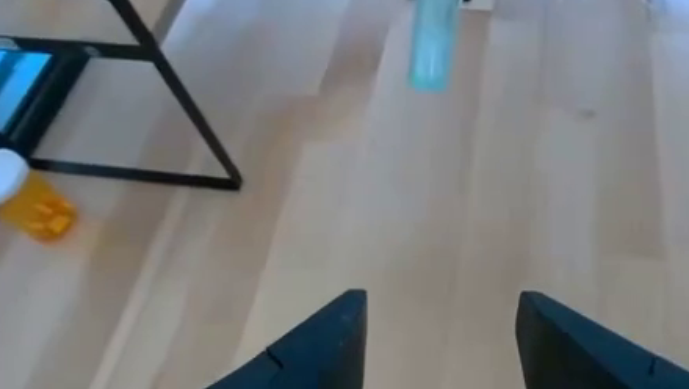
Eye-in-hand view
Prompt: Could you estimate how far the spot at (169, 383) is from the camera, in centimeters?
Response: 34.5 centimeters

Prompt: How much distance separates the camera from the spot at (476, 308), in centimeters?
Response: 33.1 centimeters

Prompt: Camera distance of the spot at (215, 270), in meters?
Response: 0.386 meters

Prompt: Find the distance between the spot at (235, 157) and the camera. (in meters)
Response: 0.442 meters

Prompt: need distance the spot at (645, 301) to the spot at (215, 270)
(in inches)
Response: 11.9 inches

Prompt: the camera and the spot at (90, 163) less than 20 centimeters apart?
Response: No

